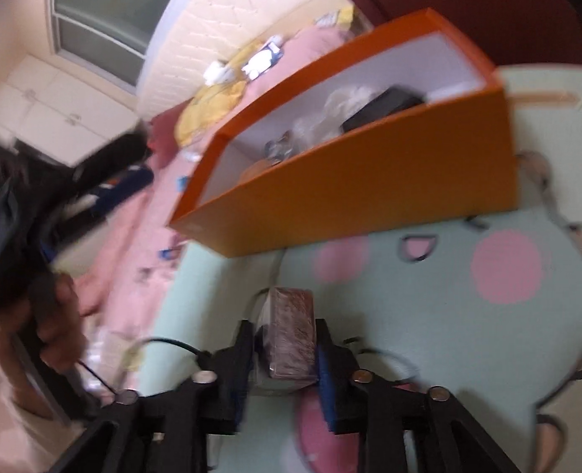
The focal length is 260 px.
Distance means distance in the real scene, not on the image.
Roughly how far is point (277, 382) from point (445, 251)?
94 millimetres

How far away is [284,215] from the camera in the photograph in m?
0.138

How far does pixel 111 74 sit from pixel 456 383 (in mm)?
2195

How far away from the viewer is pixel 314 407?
105 mm

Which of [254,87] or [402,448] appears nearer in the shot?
[402,448]

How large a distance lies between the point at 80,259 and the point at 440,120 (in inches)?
84.26

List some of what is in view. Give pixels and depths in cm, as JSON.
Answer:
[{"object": "box", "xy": [365, 194], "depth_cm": 10.7}, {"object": "pack", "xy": [292, 337], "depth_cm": 9.9}]

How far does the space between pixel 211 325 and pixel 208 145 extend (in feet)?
0.580

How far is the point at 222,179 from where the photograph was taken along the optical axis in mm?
255

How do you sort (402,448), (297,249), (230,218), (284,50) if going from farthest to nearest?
(284,50)
(297,249)
(230,218)
(402,448)

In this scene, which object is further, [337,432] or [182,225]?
[182,225]

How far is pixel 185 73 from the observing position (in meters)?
1.112

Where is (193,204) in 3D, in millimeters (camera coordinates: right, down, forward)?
(-90, -31, 228)

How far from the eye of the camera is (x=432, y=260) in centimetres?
10.7

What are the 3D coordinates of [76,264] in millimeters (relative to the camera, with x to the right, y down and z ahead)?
(-1598, 169, 1427)

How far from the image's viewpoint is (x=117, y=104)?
150.5 cm

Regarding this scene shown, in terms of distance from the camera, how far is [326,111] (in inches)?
7.83

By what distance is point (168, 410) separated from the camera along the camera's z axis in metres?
0.055
